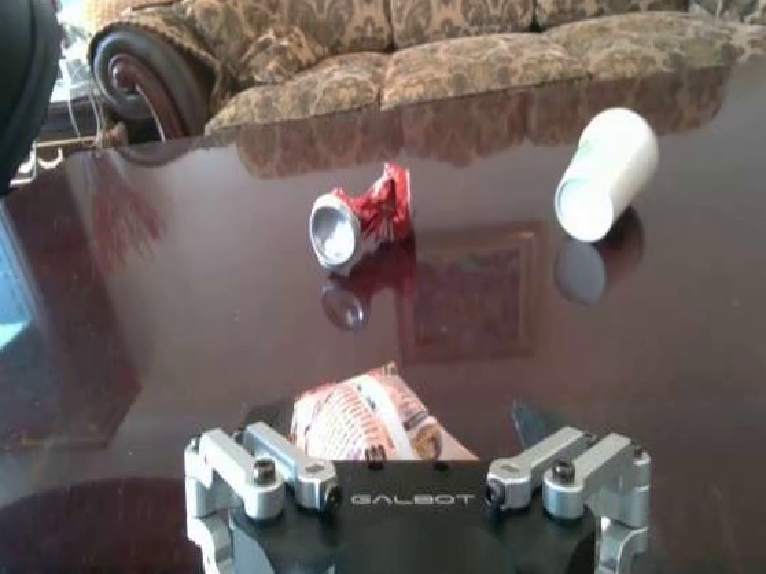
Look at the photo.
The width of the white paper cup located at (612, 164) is 7.1 centimeters.
